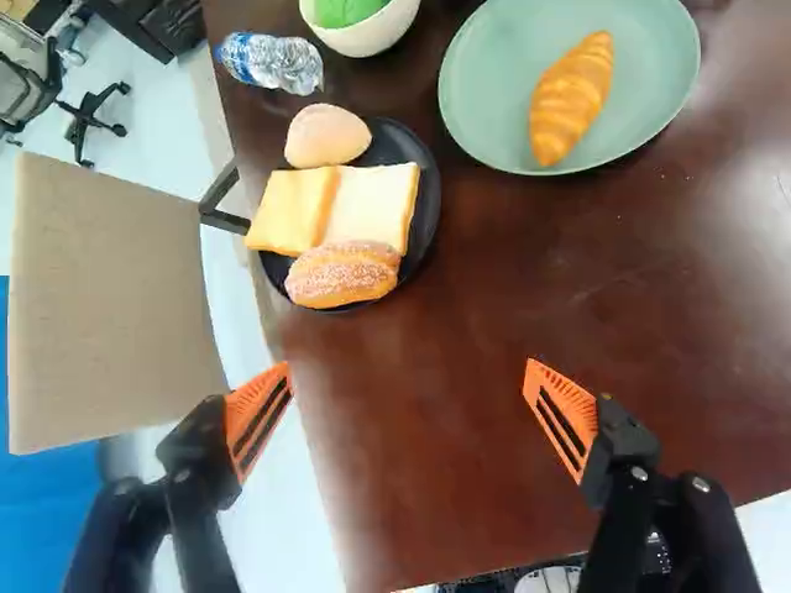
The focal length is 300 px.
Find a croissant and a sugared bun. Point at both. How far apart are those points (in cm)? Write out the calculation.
Croissant: at (571, 100), depth ≈ 27.4 cm
Sugared bun: at (344, 278), depth ≈ 28.7 cm
Offset in the image plane ≈ 27.1 cm
Depth offset = 28.7 - 27.4 = 1.3 cm
Total distance = √(offset in the image plane² + depth offset²) = √(27.1² + 1.3²) = 27.1 cm
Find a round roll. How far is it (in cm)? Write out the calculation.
Pixel: (328, 137)
Edges: (287, 139), (368, 128)
Size in pixels = √((368 - 287)² + (139 - 128)²) = 82 px
Real size ≈ 9.8 cm
Depth = focal length · real size / size in pixels = 300 · 9.8 / 82 = 35.9 cm
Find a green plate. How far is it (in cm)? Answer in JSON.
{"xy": [494, 74], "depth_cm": 34.0}
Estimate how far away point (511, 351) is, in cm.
29.5
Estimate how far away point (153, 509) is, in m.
0.101
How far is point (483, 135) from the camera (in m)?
0.331
